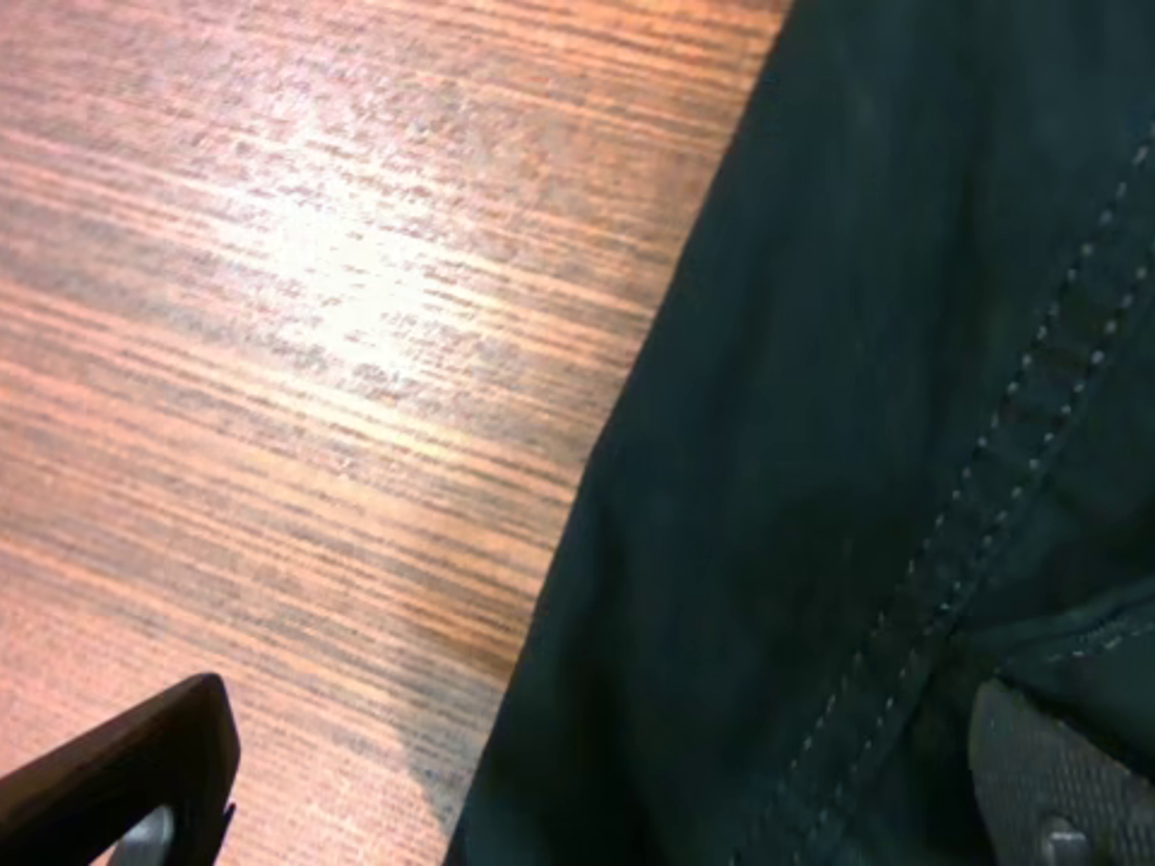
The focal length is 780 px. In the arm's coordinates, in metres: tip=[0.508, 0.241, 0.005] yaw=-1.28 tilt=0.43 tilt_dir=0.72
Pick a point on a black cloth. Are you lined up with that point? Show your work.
Black cloth: pixel (987, 436)
Where the gripper would land: (636, 677)
Offset right in the picture ≈ 0.045 m
Offset up in the picture ≈ 0.033 m
Picture right, in the arm's axes = (cos(yaw), sin(yaw)) = (cos(-1.28), sin(-1.28)) = (0.287, -0.958)
Picture up, in the arm's axes = (-sin(yaw), cos(yaw)) = (0.958, 0.287)
Move = offset right × picture right + offset up × picture up = 0.045 × (0.287, -0.958) + 0.033 × (0.958, 0.287) = (0.045, -0.034) m
Goal = tip + move = (0.508, 0.241) + (0.045, -0.034) = (0.553, 0.207) m
Distance to move = √(0.045² + (-0.034)²) = 0.056 m
Lined up (within 0.02 m)? 0.056 ≥ 0.02, so no
